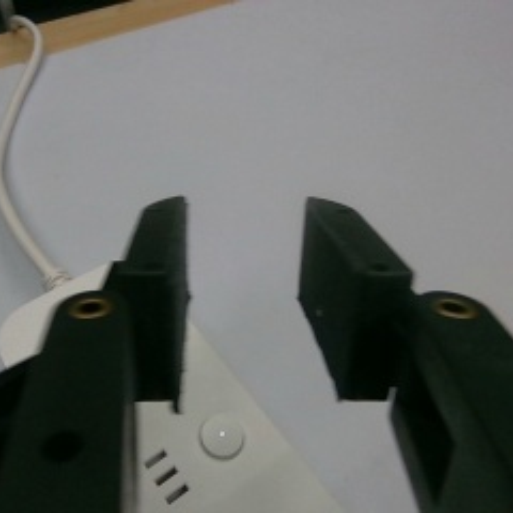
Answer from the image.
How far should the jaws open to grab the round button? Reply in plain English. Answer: 1.4 centimetres wide.
